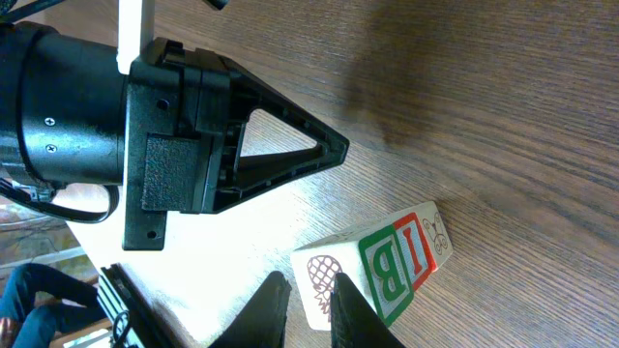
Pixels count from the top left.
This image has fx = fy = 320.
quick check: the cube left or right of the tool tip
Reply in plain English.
That's right.
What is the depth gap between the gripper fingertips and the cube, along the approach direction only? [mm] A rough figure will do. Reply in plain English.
Roughly 21 millimetres.
